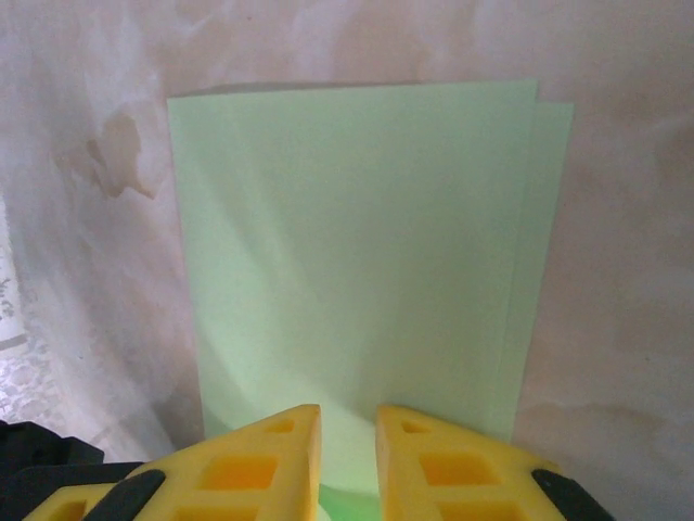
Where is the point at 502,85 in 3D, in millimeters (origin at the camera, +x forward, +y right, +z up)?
(62, 23, 26)

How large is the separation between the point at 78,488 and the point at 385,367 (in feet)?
0.359

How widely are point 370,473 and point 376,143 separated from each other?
76mm

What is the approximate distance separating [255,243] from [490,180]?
61mm

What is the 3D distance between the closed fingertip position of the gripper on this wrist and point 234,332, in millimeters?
47

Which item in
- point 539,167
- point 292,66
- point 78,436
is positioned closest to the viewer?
point 539,167

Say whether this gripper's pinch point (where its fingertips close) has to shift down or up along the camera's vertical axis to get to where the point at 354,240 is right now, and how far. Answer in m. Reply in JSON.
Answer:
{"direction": "up", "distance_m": 0.040}

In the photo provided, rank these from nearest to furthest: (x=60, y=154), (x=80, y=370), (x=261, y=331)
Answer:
(x=261, y=331), (x=60, y=154), (x=80, y=370)

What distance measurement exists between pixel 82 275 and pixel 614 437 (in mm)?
203

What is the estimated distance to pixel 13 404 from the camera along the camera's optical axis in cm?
37.2

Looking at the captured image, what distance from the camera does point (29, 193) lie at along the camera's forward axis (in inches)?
8.21

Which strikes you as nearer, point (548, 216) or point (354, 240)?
point (548, 216)

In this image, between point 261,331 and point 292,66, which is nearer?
point 292,66

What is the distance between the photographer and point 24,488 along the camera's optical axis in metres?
0.126

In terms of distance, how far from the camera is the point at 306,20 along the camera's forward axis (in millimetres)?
81

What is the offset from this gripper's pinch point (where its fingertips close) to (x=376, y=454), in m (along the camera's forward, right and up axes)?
(0.004, 0.006, -0.008)

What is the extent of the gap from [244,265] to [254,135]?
0.034 m

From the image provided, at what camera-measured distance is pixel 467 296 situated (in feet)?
0.243

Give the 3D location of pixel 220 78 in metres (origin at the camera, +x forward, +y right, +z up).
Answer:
(0.100, -0.030, 0.044)

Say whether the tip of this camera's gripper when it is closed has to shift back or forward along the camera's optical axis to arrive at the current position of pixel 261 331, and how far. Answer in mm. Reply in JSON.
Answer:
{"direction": "forward", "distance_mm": 21}

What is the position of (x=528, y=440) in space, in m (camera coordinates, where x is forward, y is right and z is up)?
(0.073, 0.031, -0.030)

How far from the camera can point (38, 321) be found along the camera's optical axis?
0.257m

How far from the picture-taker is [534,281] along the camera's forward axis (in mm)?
66

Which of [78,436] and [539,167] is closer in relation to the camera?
[539,167]

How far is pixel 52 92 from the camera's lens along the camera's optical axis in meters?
0.163

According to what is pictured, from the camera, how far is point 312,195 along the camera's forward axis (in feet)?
0.298

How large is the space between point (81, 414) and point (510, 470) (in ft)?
0.864
